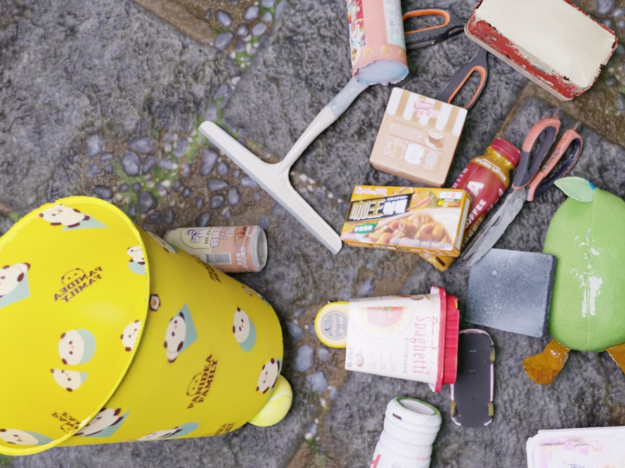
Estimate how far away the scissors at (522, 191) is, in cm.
77.5
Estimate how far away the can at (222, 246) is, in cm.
80.4
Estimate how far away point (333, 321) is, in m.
0.790
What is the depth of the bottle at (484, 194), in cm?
79.2
